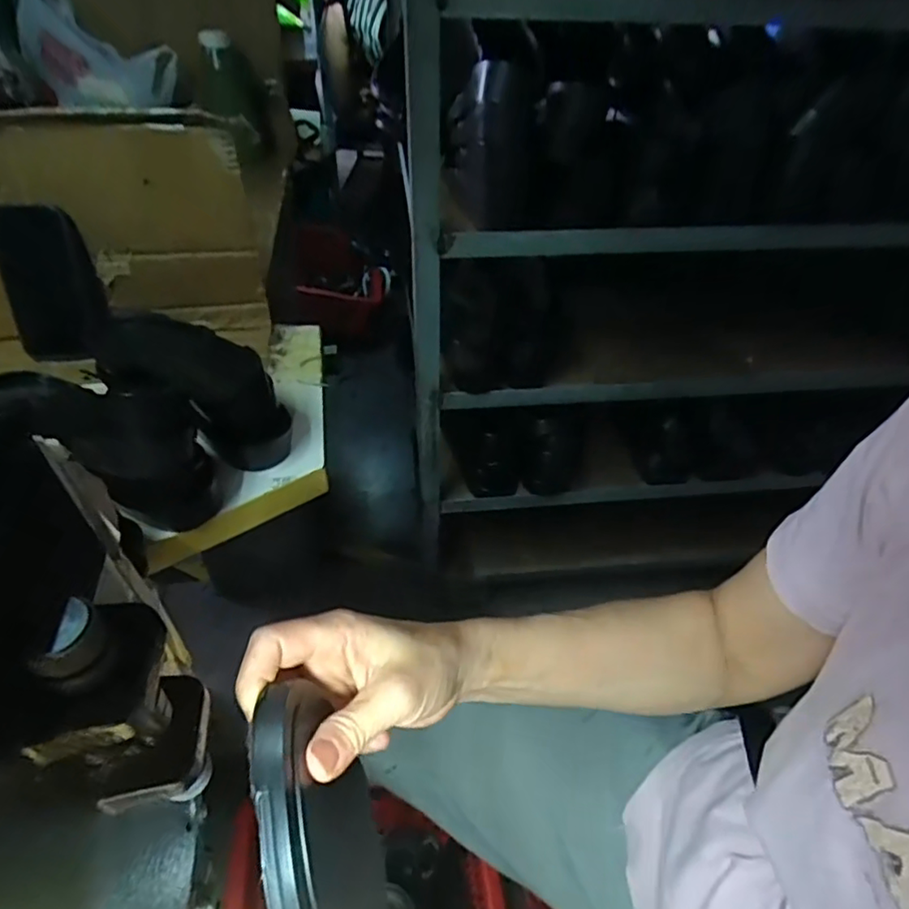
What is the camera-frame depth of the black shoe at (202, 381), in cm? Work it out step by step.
Edge pixels: (107, 321), (290, 447)
Physical size across the line of sight ≈ 23.1 cm
Apparent size = √((290 - 107)² + (447 - 321)²) = 222 px
Focal length ≈ 590 px
Distance = focal length × physical size / apparent size = 590 × 23.1 / 222 = 61.4 cm
